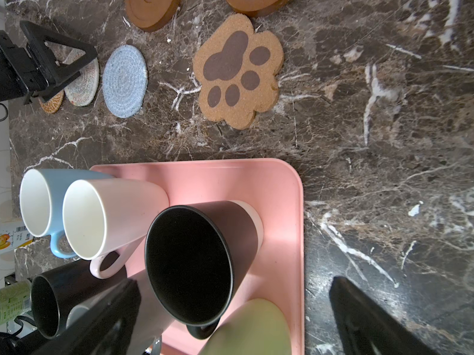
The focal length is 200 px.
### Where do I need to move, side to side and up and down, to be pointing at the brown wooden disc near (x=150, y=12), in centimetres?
11.9 centimeters to the left and 15.3 centimeters up to line up with the brown wooden disc near (x=150, y=12).

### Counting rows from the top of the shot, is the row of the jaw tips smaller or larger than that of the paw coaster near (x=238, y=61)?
The row number is larger for the jaw tips.

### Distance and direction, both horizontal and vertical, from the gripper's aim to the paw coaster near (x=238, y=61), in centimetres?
You'd go 0.7 centimeters to the right and 9.3 centimeters up.

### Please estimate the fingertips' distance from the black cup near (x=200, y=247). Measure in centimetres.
My estimate: 14.5 centimeters.

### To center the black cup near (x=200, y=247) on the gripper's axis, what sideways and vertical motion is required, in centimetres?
Aligning the claw with the black cup near (x=200, y=247) in the gripper's frame takes 3.7 centimeters to the left and 8.7 centimeters down.

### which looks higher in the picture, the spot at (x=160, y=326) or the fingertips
In the picture, the fingertips appear higher than the spot at (x=160, y=326).

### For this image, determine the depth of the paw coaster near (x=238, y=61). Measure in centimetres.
The paw coaster near (x=238, y=61) sits about 24.0 centimeters away.

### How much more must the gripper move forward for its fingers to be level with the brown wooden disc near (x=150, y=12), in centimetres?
It's 30.1 centimeters.

